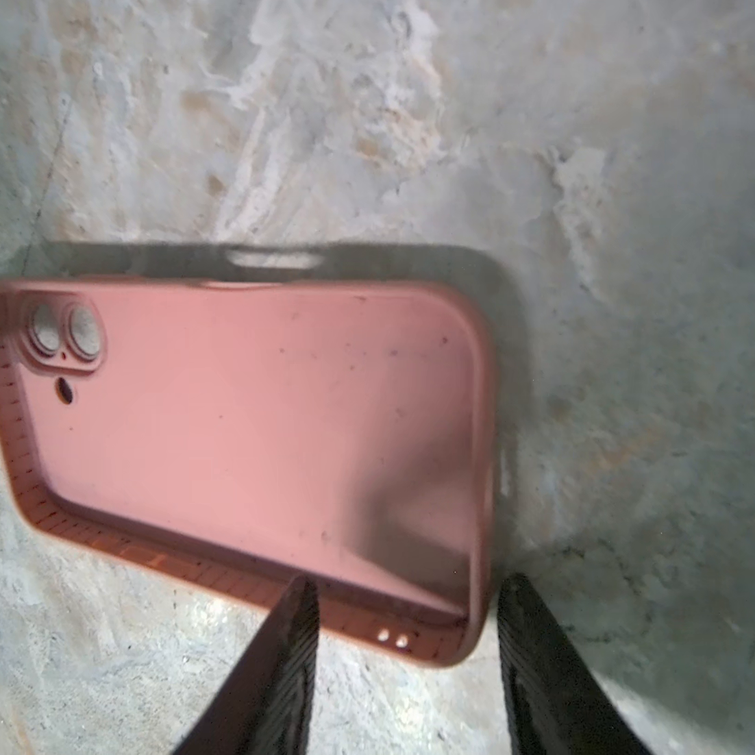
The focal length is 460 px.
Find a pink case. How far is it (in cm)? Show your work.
Pixel: (265, 439)
Edges: (227, 595), (233, 284)
Apparent size = sqrt((233 - 227)^2 + (595 - 284)^2) = 311 px
Actual size ≈ 7.5 cm
Depth = focal length * actual size / apparent size = 460 * 7.5 / 311 = 11.1 cm
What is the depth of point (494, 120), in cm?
8.1
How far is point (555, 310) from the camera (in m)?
0.083
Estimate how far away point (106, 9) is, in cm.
10.9
